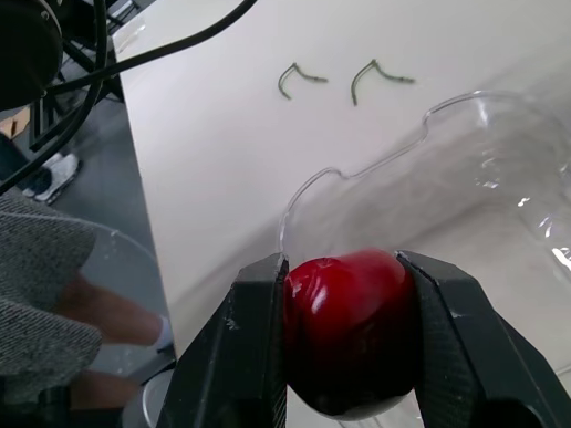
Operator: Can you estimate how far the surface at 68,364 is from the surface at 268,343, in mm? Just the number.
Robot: 731
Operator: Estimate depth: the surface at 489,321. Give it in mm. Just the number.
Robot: 65
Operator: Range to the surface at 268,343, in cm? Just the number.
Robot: 6.3
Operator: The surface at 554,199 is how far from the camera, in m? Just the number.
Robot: 0.240
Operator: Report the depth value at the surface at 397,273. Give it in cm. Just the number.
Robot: 8.3
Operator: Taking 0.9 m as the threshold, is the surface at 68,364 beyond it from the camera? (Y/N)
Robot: N
